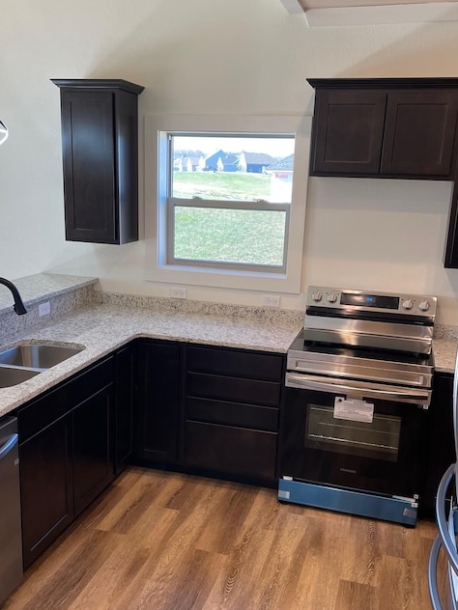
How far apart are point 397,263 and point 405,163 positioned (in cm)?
62

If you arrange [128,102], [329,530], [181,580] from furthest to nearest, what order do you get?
[128,102]
[329,530]
[181,580]

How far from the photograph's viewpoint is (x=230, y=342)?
3.28m

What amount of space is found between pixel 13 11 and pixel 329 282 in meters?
2.69

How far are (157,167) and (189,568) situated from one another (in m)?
2.44

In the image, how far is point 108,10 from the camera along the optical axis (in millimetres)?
3751

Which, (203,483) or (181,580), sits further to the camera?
(203,483)

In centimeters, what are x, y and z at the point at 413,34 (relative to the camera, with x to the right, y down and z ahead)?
(100, -147, 330)

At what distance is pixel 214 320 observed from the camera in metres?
3.75

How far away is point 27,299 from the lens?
336 cm

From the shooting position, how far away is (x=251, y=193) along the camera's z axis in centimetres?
383

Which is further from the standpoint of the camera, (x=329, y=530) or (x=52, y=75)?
(x=52, y=75)

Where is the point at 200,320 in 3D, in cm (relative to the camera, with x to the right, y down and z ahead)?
(-18, 10, 373)

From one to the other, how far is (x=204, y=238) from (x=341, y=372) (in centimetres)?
142

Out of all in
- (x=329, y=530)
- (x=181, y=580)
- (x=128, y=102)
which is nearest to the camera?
(x=181, y=580)

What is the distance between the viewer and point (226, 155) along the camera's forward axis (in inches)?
152

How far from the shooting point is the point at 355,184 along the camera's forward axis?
3.51 metres

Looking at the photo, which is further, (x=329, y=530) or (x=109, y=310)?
(x=109, y=310)

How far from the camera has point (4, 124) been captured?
4053mm

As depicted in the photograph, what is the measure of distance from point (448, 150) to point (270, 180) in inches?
43.8

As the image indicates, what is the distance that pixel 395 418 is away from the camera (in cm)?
305

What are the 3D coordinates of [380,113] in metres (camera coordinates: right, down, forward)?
(0.79, -1.00, 3.15)

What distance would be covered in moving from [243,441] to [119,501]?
0.77 meters
